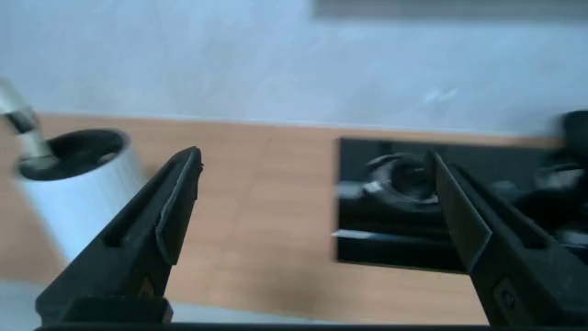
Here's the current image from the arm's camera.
I'd like to know which is nearer the camera: the point at (x=129, y=154) or the stove at (x=432, y=216).
The point at (x=129, y=154) is nearer the lens.
Could you estimate how much farther the point at (x=197, y=291) is from the camera than the holder at (x=79, y=188)?
The point at (x=197, y=291) sits 7.4 centimeters further back.
Estimate the distance between the camera and the point at (x=206, y=196).
64.3 centimeters.
Would you say the point at (x=90, y=220) is behind the point at (x=461, y=154), depth-wise, from the camera's view? Yes or no?
no
